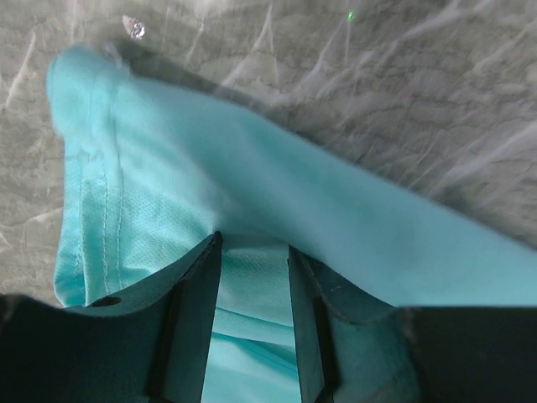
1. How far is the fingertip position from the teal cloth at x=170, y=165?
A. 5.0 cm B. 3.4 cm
A
